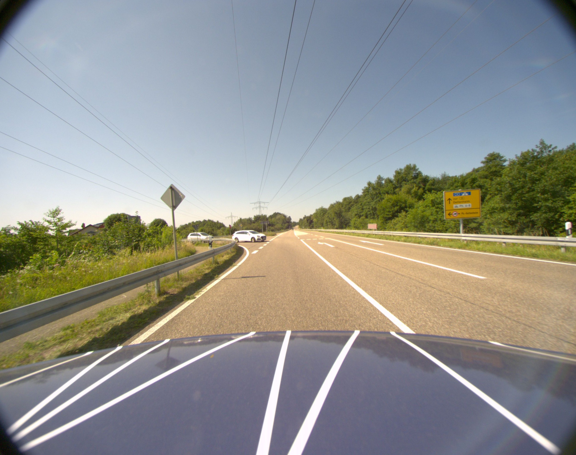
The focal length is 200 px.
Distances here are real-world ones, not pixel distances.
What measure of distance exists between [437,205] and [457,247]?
67.9ft

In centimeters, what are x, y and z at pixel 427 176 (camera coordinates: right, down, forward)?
(3767, -1442, 5511)

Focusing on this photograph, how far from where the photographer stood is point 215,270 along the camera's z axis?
8.08m

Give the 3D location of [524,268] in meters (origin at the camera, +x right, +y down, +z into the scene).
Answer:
(7.74, 1.28, 6.65)

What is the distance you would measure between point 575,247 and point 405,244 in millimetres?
8465

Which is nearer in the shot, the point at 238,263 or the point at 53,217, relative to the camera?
the point at 238,263

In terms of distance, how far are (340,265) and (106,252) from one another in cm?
1582

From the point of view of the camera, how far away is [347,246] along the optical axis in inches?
607

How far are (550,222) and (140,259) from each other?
29.7 m

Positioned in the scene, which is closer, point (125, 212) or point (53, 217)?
point (53, 217)

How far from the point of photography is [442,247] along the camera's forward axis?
12.3 m

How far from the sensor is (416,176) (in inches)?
2162

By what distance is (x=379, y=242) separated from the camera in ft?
58.3

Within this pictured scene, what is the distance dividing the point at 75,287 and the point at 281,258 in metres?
7.91

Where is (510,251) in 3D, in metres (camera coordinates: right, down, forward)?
(9.40, 0.92, 8.58)

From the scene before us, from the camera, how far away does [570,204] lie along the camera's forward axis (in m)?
13.8

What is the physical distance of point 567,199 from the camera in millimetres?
13945

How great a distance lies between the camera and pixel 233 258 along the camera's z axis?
1123 centimetres

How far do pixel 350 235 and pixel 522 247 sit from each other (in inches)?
850

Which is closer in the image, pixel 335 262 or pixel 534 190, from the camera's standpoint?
pixel 335 262

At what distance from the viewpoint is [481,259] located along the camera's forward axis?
8.46 metres

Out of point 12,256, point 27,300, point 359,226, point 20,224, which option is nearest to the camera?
point 27,300

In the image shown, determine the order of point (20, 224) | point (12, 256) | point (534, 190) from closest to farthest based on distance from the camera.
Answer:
point (12, 256), point (20, 224), point (534, 190)
